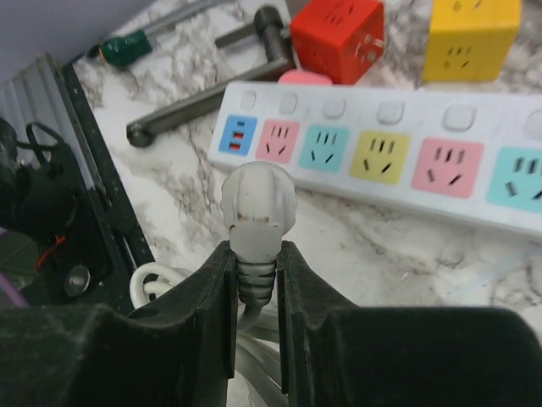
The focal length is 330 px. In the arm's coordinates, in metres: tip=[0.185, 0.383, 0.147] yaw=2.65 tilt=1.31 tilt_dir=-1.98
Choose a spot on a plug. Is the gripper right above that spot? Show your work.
Plug: pixel (258, 203)
Where the gripper would land: (259, 249)
Offset right in the picture ≈ 0.009 m
Offset up in the picture ≈ 0.008 m
Picture right, in the arm's axes = (cos(yaw), sin(yaw)) = (cos(2.65), sin(2.65)) = (-0.882, 0.472)
Picture up, in the arm's axes = (-sin(yaw), cos(yaw)) = (-0.472, -0.882)
Move = offset right * picture right + offset up * picture up = 0.009 * (-0.882, 0.472) + 0.008 * (-0.472, -0.882) = (-0.012, -0.003) m
New position = tip + move = (0.185, 0.383) + (-0.012, -0.003) = (0.173, 0.380) m
Distance to move = sqrt((-0.012)^2 + (-0.003)^2) = 0.012 m
Lined up (within 0.02 m)? 0.012 < 0.02, so yes
